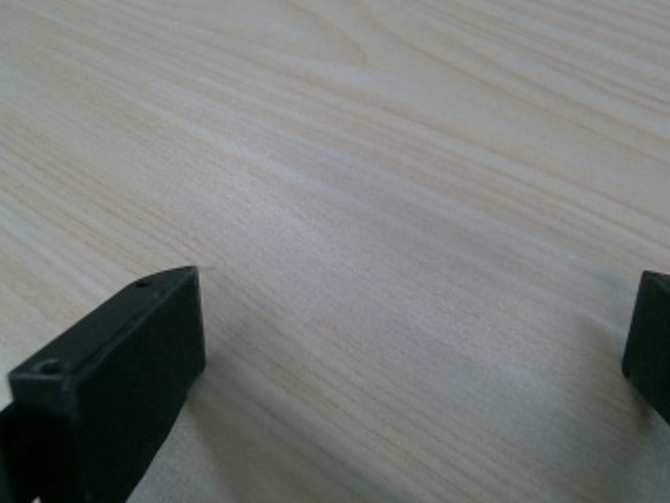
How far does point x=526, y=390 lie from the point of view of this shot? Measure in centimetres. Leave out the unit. 9.4
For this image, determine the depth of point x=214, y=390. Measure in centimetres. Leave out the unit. 10.0
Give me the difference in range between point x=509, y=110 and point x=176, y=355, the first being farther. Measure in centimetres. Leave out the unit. 5.8
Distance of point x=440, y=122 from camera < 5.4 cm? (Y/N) N.
